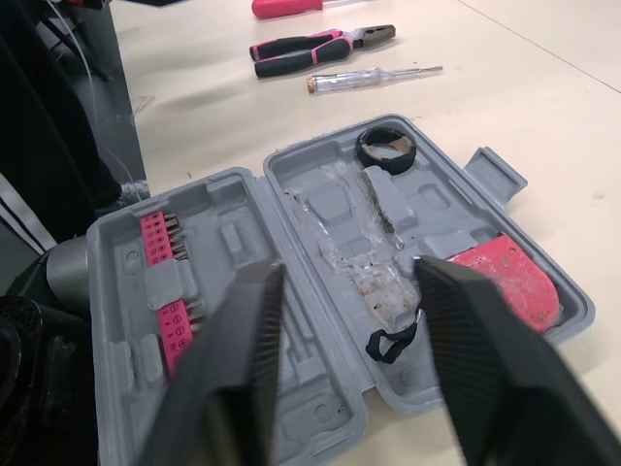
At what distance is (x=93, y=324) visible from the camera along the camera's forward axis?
0.706 ft

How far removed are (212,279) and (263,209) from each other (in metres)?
0.057

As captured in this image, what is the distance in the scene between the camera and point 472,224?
241 millimetres

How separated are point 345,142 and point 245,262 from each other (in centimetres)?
12.3

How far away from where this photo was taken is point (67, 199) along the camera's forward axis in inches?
32.19

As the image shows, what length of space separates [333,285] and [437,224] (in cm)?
8.1

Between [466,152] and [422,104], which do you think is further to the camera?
[422,104]

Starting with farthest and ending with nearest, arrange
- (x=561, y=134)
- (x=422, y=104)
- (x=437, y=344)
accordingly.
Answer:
(x=422, y=104) → (x=561, y=134) → (x=437, y=344)

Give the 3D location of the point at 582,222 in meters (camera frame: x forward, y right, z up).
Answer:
(0.249, 0.178, 0.007)

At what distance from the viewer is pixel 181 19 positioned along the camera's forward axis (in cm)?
51.2

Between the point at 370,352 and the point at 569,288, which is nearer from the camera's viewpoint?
the point at 370,352

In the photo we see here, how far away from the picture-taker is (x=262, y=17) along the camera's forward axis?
1.574 ft

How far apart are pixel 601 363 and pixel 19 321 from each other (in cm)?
33.8

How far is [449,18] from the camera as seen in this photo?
44.1 centimetres

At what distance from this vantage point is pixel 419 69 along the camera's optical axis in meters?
0.374

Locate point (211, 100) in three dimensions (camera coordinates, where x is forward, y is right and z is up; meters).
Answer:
(0.382, -0.100, 0.132)

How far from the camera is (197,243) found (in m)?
0.259

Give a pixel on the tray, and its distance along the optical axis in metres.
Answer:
(320, 204), 0.269 metres
